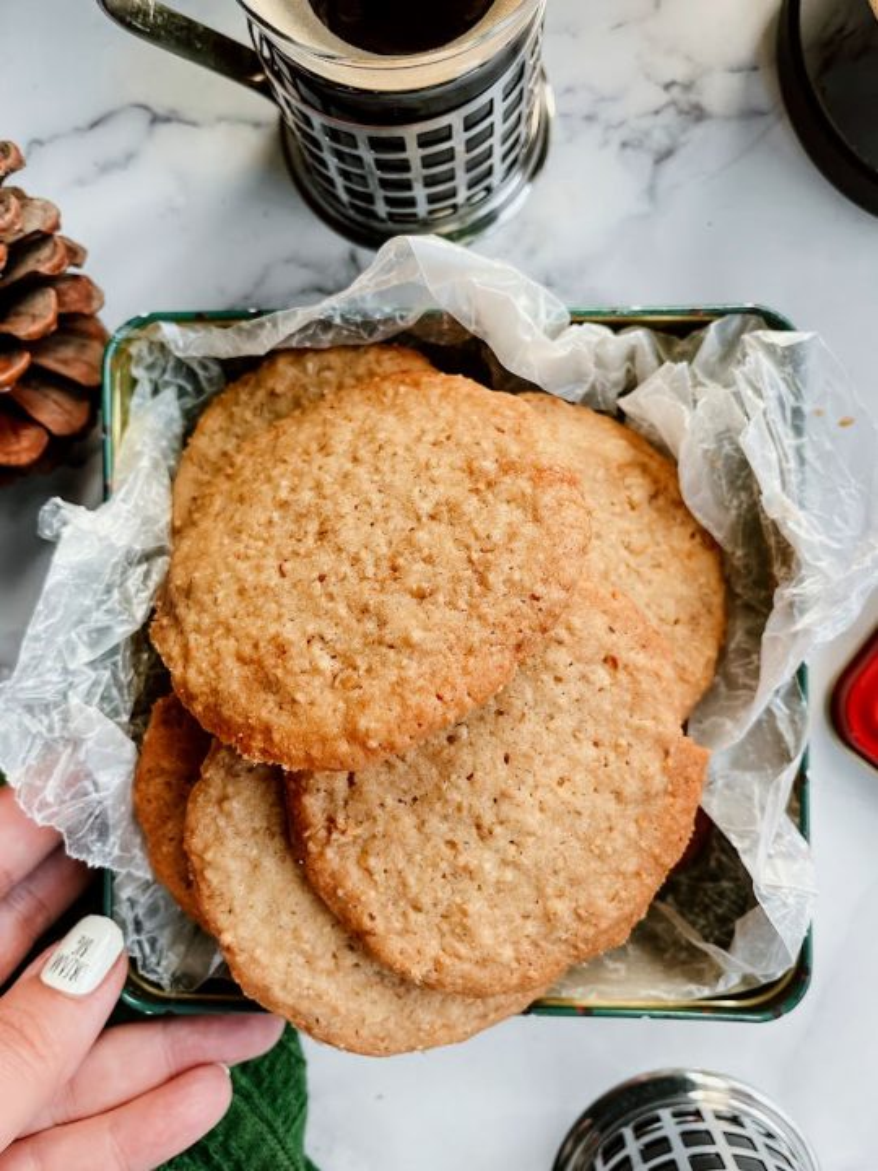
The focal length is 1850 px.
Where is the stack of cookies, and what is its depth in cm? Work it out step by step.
Pixel: (423, 692)
Endpoints: (399, 1048), (438, 374)
Span in the image = √((438 - 399)² + (1048 - 374)²) = 675 px
True span ≈ 13.6 cm
Distance from the camera = focal length · true span / span in the image = 1850 · 13.6 / 675 = 37.3 cm
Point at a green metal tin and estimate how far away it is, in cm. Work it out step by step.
Pixel: (547, 1007)
Endpoints: (249, 309), (654, 1017)
Span in the image = √((654 - 249)² + (1017 - 309)²) = 816 px
True span ≈ 17.5 cm
Distance from the camera = focal length · true span / span in the image = 1850 · 17.5 / 816 = 39.7 cm
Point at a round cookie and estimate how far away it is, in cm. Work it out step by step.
Pixel: (369, 571)
Endpoints: (187, 708), (548, 441)
Span in the image = √((548 - 187)² + (708 - 441)²) = 449 px
True span ≈ 8.8 cm
Distance from the camera = focal length · true span / span in the image = 1850 · 8.8 / 449 = 36.3 cm
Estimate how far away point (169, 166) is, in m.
0.441
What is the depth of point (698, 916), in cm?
41.4
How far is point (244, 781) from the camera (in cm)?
38.6
